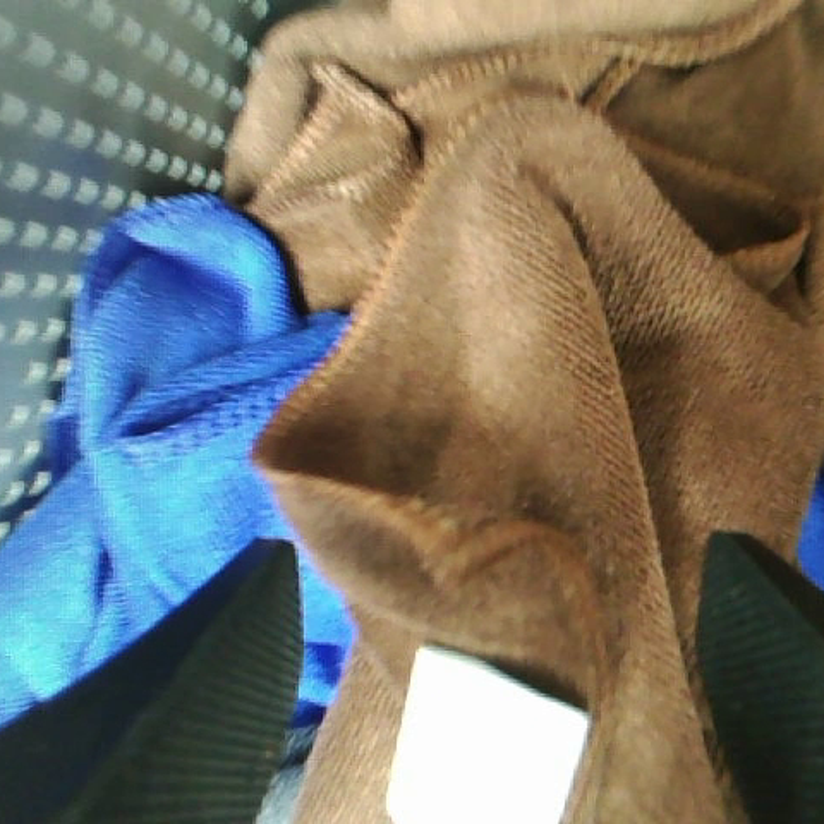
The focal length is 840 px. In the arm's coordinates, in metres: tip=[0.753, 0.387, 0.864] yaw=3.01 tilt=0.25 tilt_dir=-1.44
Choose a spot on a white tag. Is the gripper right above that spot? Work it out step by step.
White tag: pixel (484, 747)
Going straight down, the gripper lands at: (496, 593)
Error right in the picture ≈ -0.001 m
Error up in the picture ≈ -0.028 m
Picture right, in the arm's axes = (cos(yaw), sin(yaw)) = (cos(3.01), sin(3.01)) = (-0.991, 0.131)
Picture up, in the arm's axes = (-sin(yaw), cos(yaw)) = (-0.131, -0.991)
Move = error right * picture right + error up * picture up = -0.001 * (-0.991, 0.131) + (-0.028) * (-0.131, -0.991) = (0.005, 0.028) m
Target = tip + move = (0.753, 0.387) + (0.005, 0.028) = (0.758, 0.415) m
Distance to move = sqrt(0.005^2 + 0.028^2) = 0.028 m
Lined up (within 0.02 m)? 0.028 >= 0.02, so no
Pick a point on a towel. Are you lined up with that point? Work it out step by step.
Towel: pixel (603, 344)
Going straight down, the gripper lands at: (496, 593)
Error right in the picture ≈ 0.017 m
Error up in the picture ≈ 0.033 m
Picture right, in the arm's axes = (cos(yaw), sin(yaw)) = (cos(3.01), sin(3.01)) = (-0.991, 0.131)
Picture up, in the arm's axes = (-sin(yaw), cos(yaw)) = (-0.131, -0.991)
Move = error right * picture right + error up * picture up = 0.017 * (-0.991, 0.131) + 0.033 * (-0.131, -0.991) = (-0.021, -0.030) m
Target = tip + move = (0.753, 0.387) + (-0.021, -0.030) = (0.732, 0.357) m
Distance to move = sqrt((-0.021)^2 + (-0.030)^2) = 0.037 m
Lined up (within 0.02 m)? 0.037 >= 0.02, so no
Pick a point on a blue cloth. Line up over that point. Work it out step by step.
Blue cloth: pixel (158, 466)
Going straight down, the gripper lands at: (496, 593)
Error right in the picture ≈ -0.067 m
Error up in the picture ≈ 0.007 m
Picture right, in the arm's axes = (cos(yaw), sin(yaw)) = (cos(3.01), sin(3.01)) = (-0.991, 0.131)
Picture up, in the arm's axes = (-sin(yaw), cos(yaw)) = (-0.131, -0.991)
Move = error right * picture right + error up * picture up = -0.067 * (-0.991, 0.131) + 0.007 * (-0.131, -0.991) = (0.065, -0.016) m
Target = tip + move = (0.753, 0.387) + (0.065, -0.016) = (0.818, 0.371) m
Distance to move = sqrt(0.065^2 + (-0.016)^2) = 0.067 m
Lined up before moving (within 0.02 m)? 0.067 >= 0.02, so no
